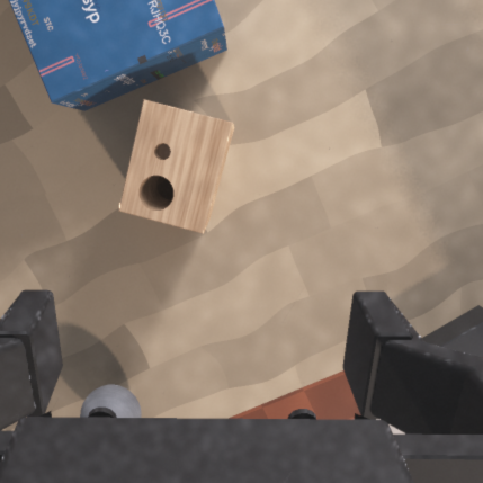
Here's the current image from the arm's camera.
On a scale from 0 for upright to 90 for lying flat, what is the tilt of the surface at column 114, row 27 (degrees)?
90
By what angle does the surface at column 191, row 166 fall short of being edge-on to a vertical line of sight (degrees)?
90
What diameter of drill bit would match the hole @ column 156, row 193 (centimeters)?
2.0
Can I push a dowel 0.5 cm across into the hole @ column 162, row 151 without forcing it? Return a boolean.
true
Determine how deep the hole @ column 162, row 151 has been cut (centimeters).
1.0
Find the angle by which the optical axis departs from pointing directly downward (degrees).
9
